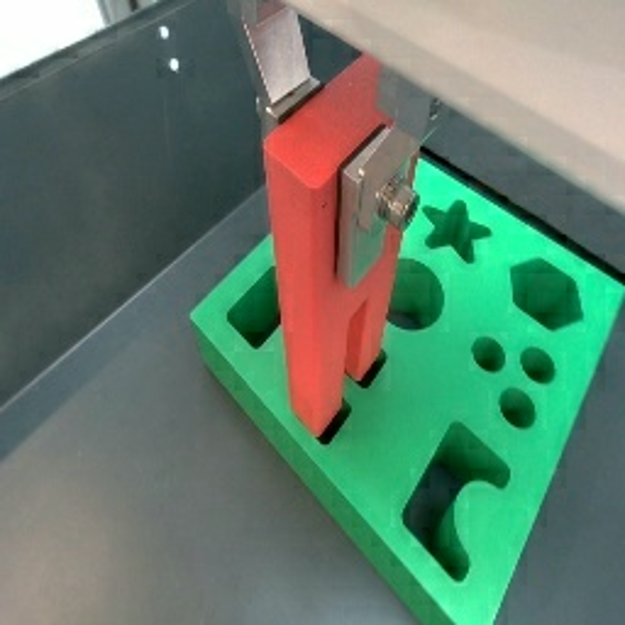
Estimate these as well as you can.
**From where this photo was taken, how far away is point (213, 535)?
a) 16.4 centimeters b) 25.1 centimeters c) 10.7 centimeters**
b

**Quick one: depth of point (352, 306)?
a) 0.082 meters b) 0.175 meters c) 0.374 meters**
b

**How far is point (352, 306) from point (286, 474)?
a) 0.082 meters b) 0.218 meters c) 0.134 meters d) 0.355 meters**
c

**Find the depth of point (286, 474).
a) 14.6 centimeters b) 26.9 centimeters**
b

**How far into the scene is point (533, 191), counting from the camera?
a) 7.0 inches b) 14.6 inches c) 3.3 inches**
b

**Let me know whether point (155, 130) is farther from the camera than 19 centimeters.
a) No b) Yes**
b

